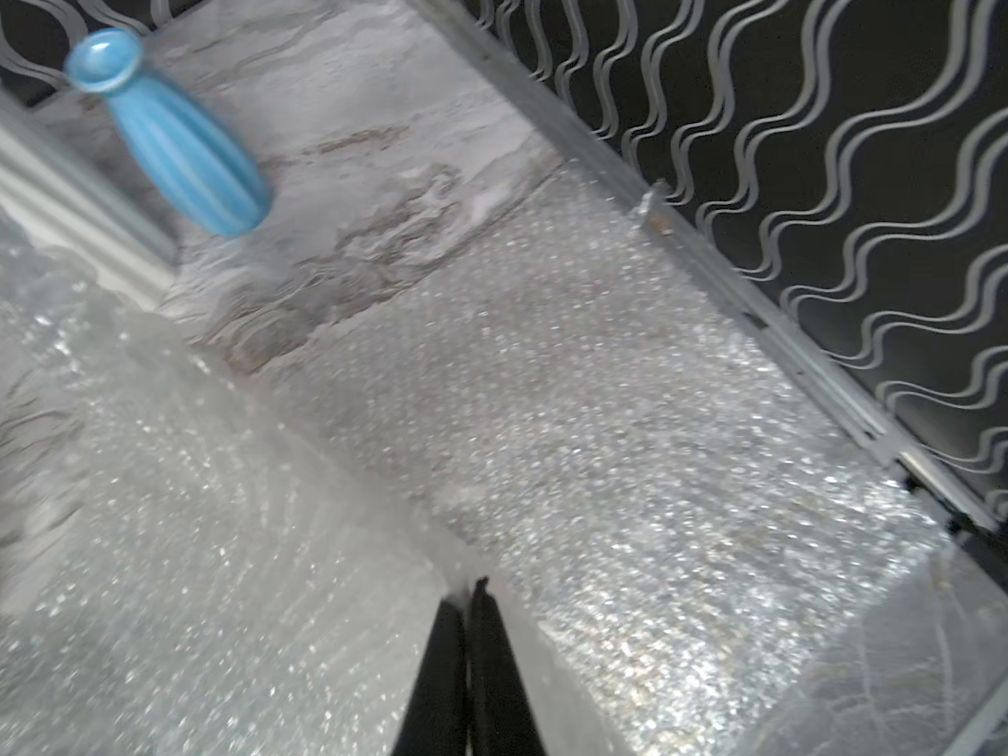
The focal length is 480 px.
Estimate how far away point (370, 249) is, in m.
0.350
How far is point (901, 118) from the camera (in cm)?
19.8
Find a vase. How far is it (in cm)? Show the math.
Pixel: (189, 154)
Endpoints: (138, 162), (199, 105)
Size in pixels = √((199 - 138)² + (162 - 105)²) = 83 px
Real size ≈ 4.6 cm
Distance from the camera = focal length · real size / size in pixels = 480 · 4.6 / 83 = 26.6 cm
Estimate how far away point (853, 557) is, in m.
0.268
